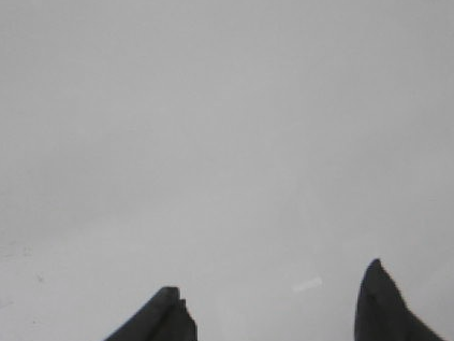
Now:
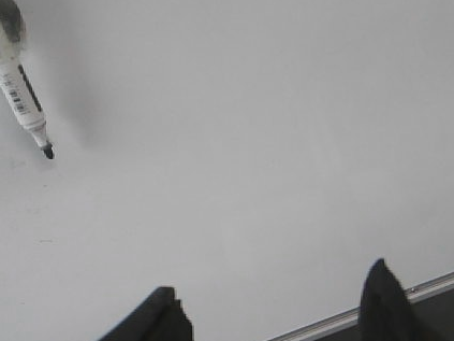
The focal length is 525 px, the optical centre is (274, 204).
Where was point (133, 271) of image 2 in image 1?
out of view
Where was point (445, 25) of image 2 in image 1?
[428, 141]
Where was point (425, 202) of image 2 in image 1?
[423, 304]
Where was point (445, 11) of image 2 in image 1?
[427, 128]
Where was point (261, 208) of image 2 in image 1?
[261, 325]
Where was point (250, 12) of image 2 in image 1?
[241, 148]
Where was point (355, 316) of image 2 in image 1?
out of view
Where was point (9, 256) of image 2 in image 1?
out of view
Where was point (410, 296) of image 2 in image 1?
out of view
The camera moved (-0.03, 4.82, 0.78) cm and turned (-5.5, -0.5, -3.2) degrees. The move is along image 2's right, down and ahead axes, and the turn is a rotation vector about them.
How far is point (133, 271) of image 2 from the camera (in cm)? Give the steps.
In image 1: out of view, so can't triangulate
Estimated depth ≈ 38.1 cm
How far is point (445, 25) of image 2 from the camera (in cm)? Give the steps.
In image 1: (428, 141)
Lens distortion: small
With the camera's turn undone = (428, 141) rotated by (5.5, 0.5, 3.2) degrees = (440, 98)
Disparity in y = 98 − 25 = 73 px
Pixels from centre = 98 − 204 = -106 px
Depth = (focal length × move down − pixels from centre × move ahead) / disparity = (525 × 4.82 − (-106) × 0.78) / 73 = (2530.5 − (-82.68)) / 73 = 2613.18 / 73 = 35.8 cm
